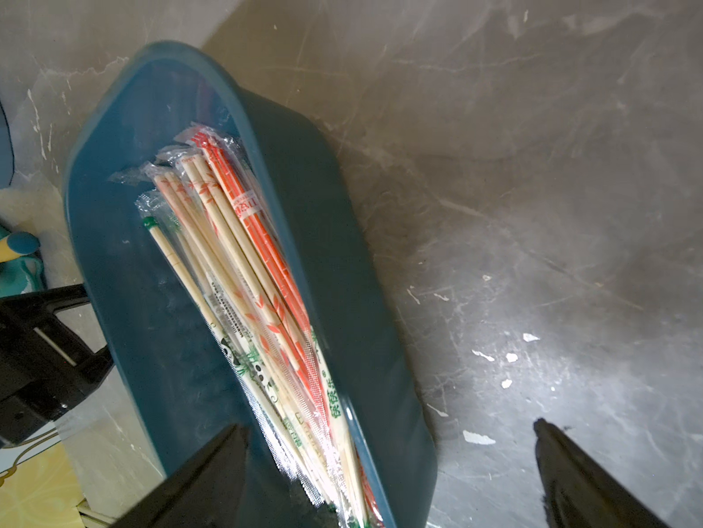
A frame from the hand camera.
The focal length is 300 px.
1. In order to align with the shallow teal-blue plastic storage box seen at x=172, y=87, should the arm translate left or right?
[1] right
[2] left
2
2. Advance the TCP 4 centimeters along its approach direction: would it remain short of the shallow teal-blue plastic storage box seen at x=172, y=87?
[1] Yes
[2] No
1
3. Which way, up or down in its own camera frame, should the end effector shift to point directly at the shallow teal-blue plastic storage box seen at x=172, y=87?
[1] down
[2] up
2
